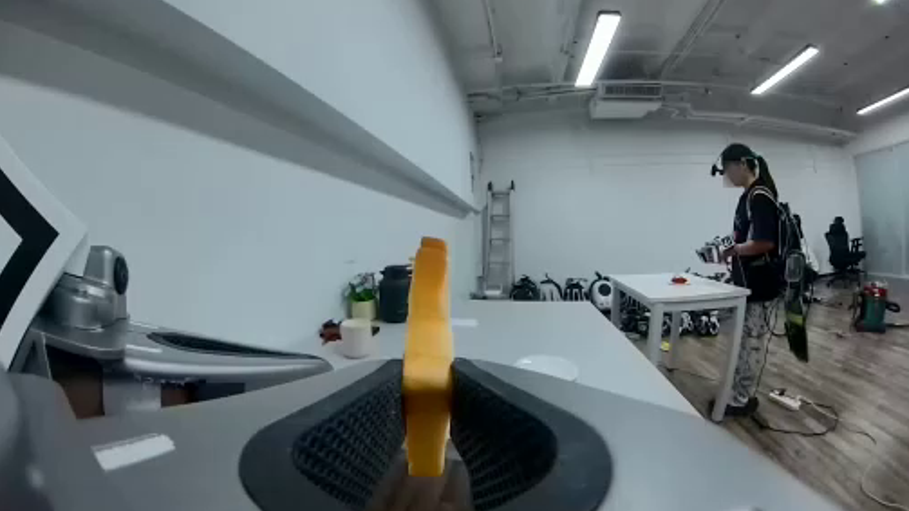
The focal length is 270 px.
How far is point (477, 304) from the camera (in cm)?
122.9
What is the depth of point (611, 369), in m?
0.525
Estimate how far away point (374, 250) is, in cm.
125.4
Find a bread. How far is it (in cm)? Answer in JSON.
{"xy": [427, 329], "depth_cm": 9.5}
